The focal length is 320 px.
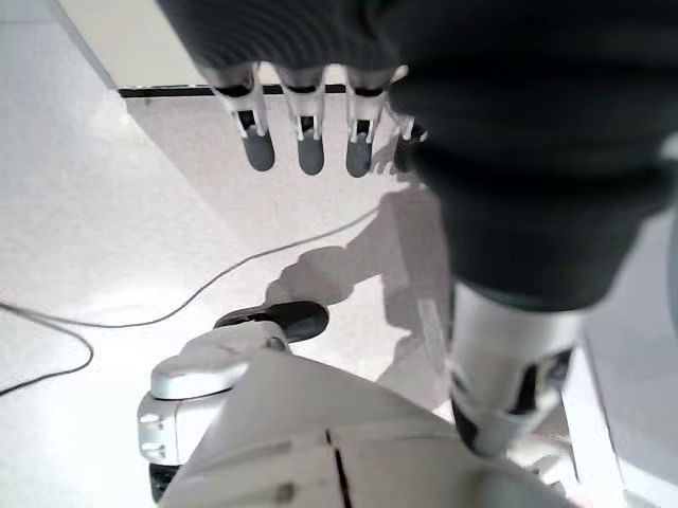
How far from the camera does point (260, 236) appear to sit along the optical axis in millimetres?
627

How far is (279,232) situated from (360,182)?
0.651 feet

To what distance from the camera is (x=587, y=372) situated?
1.653 feet

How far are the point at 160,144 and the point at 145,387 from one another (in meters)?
0.440

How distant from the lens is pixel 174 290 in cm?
58.4

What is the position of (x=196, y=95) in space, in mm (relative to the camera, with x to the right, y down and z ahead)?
(-268, -360, 645)

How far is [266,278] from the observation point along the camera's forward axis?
0.616 m

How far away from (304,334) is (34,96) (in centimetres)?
65.0

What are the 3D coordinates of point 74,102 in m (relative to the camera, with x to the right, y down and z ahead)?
(-0.474, -0.326, 0.606)

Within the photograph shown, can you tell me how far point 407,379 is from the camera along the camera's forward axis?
2.083ft

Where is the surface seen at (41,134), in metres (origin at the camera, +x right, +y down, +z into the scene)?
(-0.519, -0.258, 0.588)

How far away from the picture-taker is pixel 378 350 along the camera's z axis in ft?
2.079

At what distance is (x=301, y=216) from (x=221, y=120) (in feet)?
0.797

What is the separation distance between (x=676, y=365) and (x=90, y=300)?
834mm

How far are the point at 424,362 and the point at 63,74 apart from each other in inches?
34.09

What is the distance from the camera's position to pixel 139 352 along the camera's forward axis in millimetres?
562

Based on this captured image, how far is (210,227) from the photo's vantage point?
2.007 ft

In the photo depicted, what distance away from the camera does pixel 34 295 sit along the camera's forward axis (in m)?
0.550
